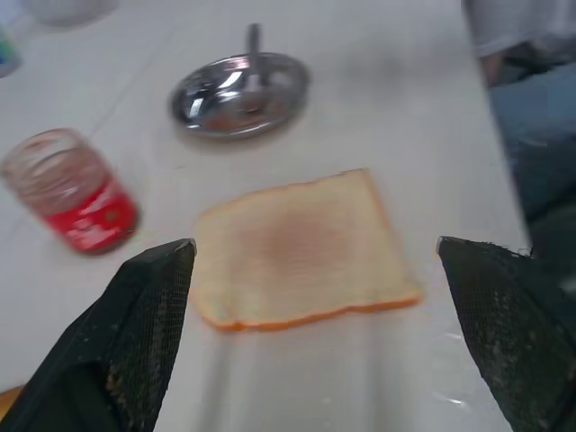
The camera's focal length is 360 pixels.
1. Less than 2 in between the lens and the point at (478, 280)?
no
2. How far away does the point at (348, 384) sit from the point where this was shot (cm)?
18.1 cm or so.
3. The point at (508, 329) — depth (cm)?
7.1 cm from the camera.
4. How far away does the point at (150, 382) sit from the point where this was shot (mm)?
It's roughly 70 mm from the lens.
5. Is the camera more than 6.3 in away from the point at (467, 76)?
yes
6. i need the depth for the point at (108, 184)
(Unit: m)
Depth: 0.238 m.
